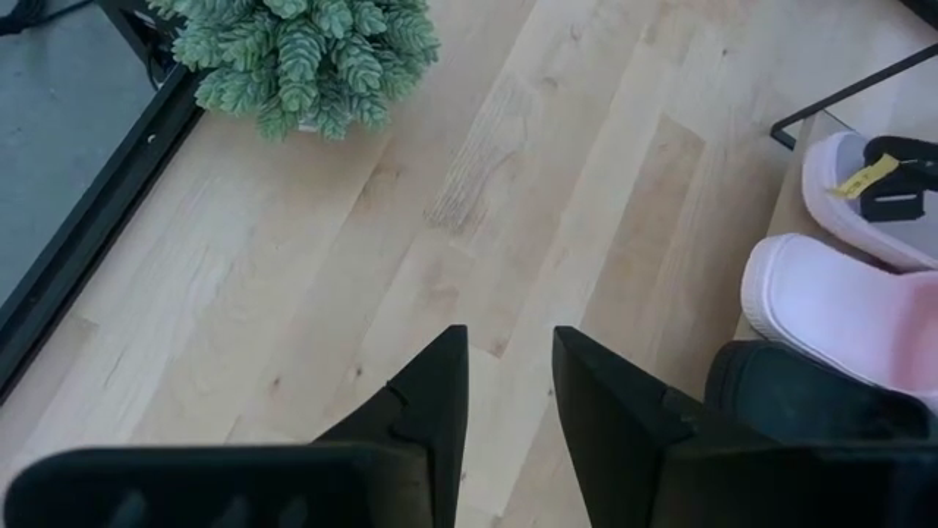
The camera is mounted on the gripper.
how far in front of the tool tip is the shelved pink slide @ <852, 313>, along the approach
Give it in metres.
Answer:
0.214 metres
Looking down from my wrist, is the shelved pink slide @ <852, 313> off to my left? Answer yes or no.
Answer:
No
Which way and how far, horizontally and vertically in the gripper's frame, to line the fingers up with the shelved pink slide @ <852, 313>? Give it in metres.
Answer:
0.264 metres right, then 0.091 metres down
